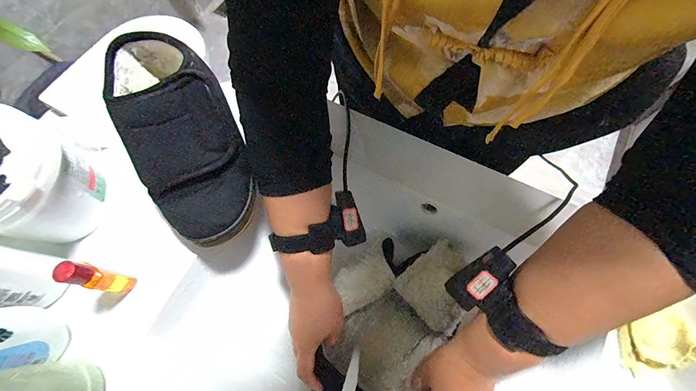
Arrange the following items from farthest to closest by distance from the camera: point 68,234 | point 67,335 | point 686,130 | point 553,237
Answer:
point 68,234, point 67,335, point 553,237, point 686,130

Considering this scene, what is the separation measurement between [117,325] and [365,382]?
1.012ft

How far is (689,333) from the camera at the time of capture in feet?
1.068

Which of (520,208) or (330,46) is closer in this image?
(330,46)

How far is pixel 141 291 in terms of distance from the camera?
15.10 inches

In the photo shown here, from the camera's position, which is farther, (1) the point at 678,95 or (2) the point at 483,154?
(2) the point at 483,154

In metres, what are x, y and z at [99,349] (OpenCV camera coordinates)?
(-0.278, 0.173, 0.361)

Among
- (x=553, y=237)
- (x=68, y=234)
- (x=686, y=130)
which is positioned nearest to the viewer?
(x=686, y=130)

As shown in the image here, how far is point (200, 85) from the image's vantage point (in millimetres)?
368

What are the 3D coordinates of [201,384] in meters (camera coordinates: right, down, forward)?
(-0.177, 0.227, 0.389)

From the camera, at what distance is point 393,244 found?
45.2cm

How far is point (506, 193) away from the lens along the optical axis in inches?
16.68

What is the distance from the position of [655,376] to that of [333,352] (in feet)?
1.199

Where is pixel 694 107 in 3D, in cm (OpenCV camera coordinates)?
(24.4, -6.2, 22.8)

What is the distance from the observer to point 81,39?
1.159m

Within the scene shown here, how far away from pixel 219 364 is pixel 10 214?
0.272 metres

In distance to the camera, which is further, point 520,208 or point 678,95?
point 520,208

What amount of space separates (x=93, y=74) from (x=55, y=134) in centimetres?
21.2

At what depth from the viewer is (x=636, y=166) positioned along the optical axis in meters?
0.264

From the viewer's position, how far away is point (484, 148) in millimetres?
437

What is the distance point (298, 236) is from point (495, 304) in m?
0.217

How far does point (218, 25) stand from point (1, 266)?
1.638m

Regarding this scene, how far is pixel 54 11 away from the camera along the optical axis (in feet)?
3.449
